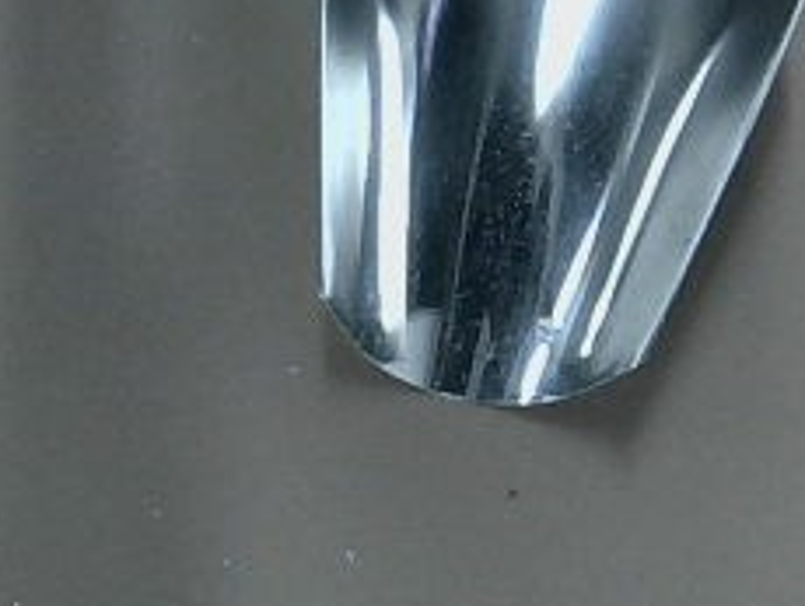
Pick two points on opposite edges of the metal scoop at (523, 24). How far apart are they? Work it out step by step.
True span ~ 9.1 cm
Edges: (328, 16), (786, 36)
Span in pixels = sqrt((786 - 328)**2 + (36 - 16)**2) = 458 px
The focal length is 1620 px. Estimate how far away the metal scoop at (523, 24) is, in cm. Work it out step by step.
Depth = focal length * true span / span in pixels = 1620 * 9.1 / 458 = 32.2 cm
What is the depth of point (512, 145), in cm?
33.5
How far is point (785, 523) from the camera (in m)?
0.350
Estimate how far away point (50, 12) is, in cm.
36.6
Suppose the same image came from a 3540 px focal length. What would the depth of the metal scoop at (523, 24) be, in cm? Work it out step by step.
Depth = focal length * true span / span in pixels = 3540 * 9.1 / 458 = 70.3 cm
